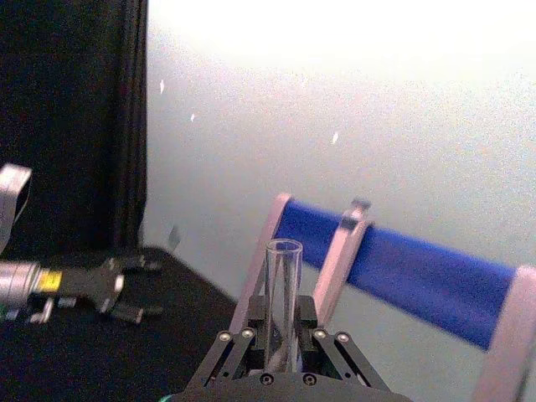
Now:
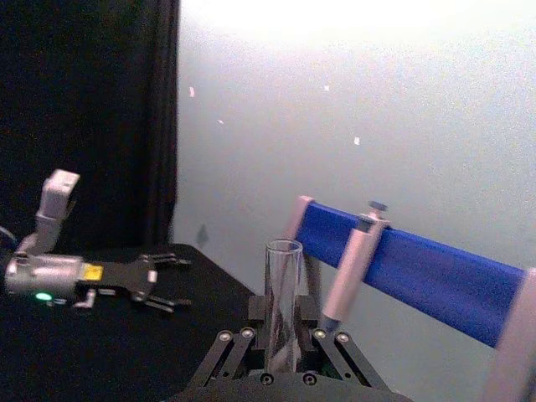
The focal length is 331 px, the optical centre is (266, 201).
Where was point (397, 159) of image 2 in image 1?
[376, 156]
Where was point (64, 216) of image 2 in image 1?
[14, 217]
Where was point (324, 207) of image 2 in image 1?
[304, 205]
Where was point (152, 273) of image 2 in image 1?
[118, 280]
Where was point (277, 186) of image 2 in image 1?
[252, 185]
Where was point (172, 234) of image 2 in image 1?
[142, 237]
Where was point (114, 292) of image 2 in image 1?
[74, 301]
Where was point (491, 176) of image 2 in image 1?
[470, 173]
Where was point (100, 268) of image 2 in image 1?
[59, 275]
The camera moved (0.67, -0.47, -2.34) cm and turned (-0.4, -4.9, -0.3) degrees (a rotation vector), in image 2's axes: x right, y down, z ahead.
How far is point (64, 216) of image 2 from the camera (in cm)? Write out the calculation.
Match in image 1: (14, 217)
Lens distortion: small
Corrected for the turn = (14, 217) rotated by (0.4, 4.9, 0.3) degrees = (56, 213)
Shift in x = 56 - 64 = -8 px, too small to triangulate
Depth ≈ 37.0 cm
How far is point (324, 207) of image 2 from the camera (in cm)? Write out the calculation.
Match in image 1: (304, 205)
Lens distortion: small
Corrected for the turn = (304, 205) rotated by (0.4, 4.9, 0.3) degrees = (333, 203)
Shift in x = 333 - 324 = 9 px, too small to triangulate
Depth ≈ 44.7 cm
